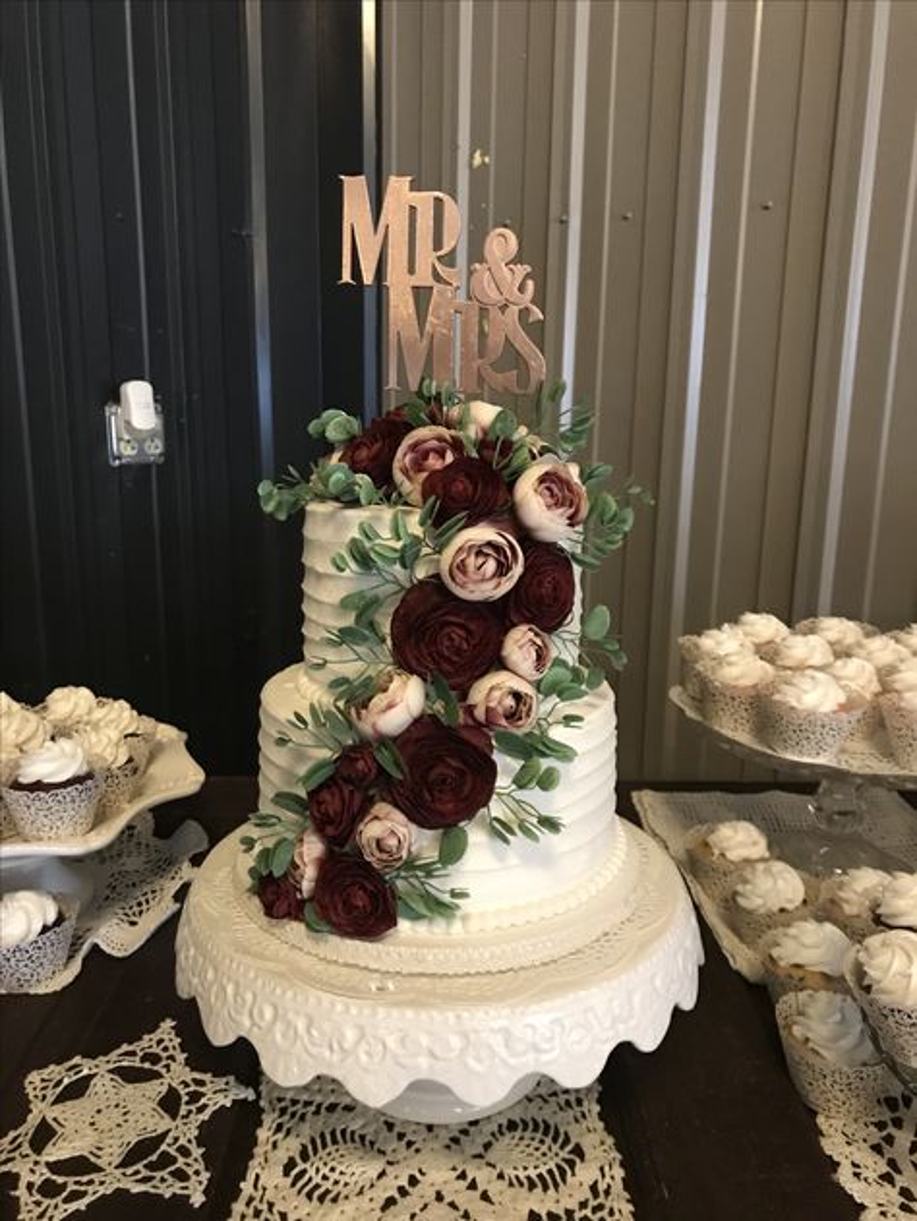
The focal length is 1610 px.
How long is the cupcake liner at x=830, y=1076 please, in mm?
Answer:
In real life, the cupcake liner at x=830, y=1076 is about 88 mm long.
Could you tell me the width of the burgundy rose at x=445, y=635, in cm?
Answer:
The breadth of the burgundy rose at x=445, y=635 is about 6.7 cm.
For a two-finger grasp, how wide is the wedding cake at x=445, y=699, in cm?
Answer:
The physical width of the wedding cake at x=445, y=699 comes out to 21.7 cm.
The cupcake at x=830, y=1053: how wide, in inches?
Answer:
The true width of the cupcake at x=830, y=1053 is 2.3 in.
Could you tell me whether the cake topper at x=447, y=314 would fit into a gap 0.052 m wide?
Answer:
no
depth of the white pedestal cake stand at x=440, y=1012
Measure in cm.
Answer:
The white pedestal cake stand at x=440, y=1012 lies at roughly 95.1 cm from the camera.
